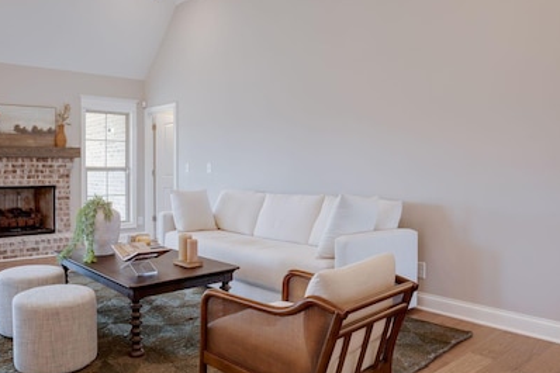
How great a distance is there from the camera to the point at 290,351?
1815 mm

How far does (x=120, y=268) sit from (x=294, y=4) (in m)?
3.33

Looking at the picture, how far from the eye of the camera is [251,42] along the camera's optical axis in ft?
17.4

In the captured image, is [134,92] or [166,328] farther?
[134,92]

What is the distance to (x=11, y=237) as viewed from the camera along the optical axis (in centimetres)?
560

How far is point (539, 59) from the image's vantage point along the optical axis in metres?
3.31

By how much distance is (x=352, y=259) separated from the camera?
3244mm

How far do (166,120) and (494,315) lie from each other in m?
5.32

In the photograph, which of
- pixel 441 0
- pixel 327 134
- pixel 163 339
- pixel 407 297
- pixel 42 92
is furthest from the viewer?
pixel 42 92

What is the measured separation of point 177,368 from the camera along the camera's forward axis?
2.58m

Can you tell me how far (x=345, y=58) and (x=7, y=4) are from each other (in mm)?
4222

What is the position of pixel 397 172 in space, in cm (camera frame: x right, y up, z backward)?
(100, 13, -406)

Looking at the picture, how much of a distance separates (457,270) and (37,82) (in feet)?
19.0

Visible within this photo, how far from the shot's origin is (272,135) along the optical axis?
5.12 m

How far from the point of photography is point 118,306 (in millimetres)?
3630

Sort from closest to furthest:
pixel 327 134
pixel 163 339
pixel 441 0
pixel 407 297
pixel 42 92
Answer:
pixel 407 297 → pixel 163 339 → pixel 441 0 → pixel 327 134 → pixel 42 92

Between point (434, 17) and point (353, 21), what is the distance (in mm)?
779

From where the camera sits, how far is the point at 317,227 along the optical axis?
4126 mm

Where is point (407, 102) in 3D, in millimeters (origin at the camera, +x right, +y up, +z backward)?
(1067, 731, -3966)

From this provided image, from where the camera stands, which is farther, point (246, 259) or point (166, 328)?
point (246, 259)

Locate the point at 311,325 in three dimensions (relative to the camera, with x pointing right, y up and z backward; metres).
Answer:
(0.11, -0.52, -1.73)

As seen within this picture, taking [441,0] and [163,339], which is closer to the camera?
[163,339]

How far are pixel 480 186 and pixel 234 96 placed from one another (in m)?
3.08
